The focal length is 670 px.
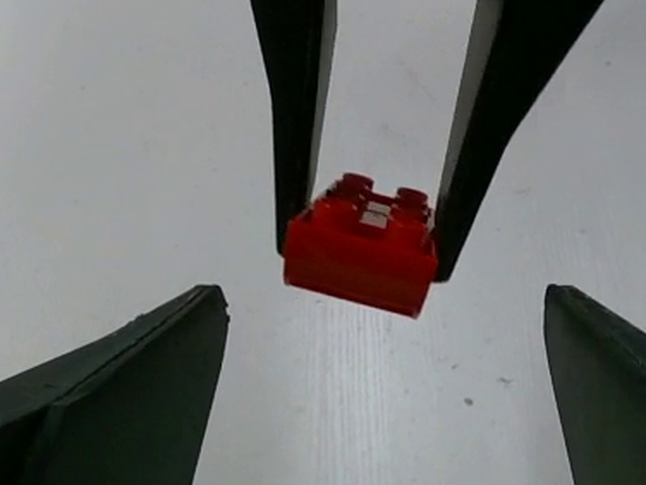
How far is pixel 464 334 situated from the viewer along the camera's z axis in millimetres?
448

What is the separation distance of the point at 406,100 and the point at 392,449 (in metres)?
0.271

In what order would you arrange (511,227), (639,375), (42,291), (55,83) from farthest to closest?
1. (55,83)
2. (42,291)
3. (511,227)
4. (639,375)

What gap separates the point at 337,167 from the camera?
1.731 feet

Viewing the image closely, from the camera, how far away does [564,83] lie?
51.1 centimetres

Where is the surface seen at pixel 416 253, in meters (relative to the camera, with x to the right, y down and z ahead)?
(0.020, 0.002, 0.144)

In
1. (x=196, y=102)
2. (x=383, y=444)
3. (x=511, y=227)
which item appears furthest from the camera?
(x=196, y=102)

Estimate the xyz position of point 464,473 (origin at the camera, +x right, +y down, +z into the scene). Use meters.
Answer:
(0.088, 0.143, 0.412)

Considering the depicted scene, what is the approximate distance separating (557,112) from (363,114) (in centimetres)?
15.4

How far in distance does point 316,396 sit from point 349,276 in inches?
12.71

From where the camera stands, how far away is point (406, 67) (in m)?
0.552

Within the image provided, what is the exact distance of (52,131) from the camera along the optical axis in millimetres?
612

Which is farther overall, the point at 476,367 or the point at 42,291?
the point at 42,291

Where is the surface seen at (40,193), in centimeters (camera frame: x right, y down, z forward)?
(-23.2, -4.1, 58.6)

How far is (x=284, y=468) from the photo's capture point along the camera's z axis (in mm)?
441

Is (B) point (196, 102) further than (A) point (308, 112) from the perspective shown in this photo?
Yes

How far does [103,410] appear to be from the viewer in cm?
9.8

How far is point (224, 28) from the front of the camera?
0.618 metres

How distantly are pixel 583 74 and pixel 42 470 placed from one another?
514 millimetres

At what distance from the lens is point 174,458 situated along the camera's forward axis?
12.4 cm

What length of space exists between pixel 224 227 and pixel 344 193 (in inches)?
14.49

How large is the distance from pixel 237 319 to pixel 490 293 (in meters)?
0.181

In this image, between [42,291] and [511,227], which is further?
[42,291]
